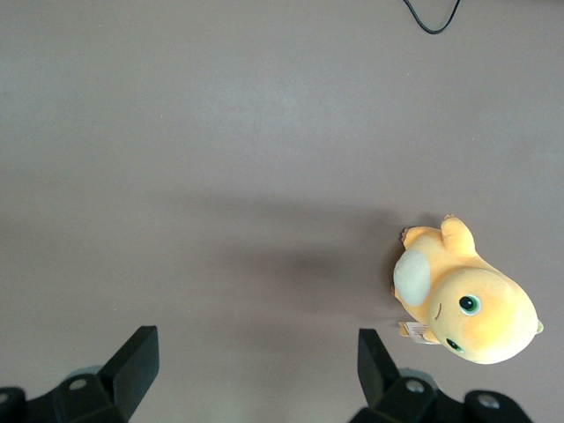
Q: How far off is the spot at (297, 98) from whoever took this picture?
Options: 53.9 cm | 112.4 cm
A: 53.9 cm
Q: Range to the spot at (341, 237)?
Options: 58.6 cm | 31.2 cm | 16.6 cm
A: 58.6 cm
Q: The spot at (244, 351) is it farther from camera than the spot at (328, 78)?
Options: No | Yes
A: Yes
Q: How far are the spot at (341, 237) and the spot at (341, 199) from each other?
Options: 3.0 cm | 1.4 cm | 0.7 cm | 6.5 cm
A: 6.5 cm
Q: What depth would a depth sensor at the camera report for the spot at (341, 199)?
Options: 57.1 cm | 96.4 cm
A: 57.1 cm
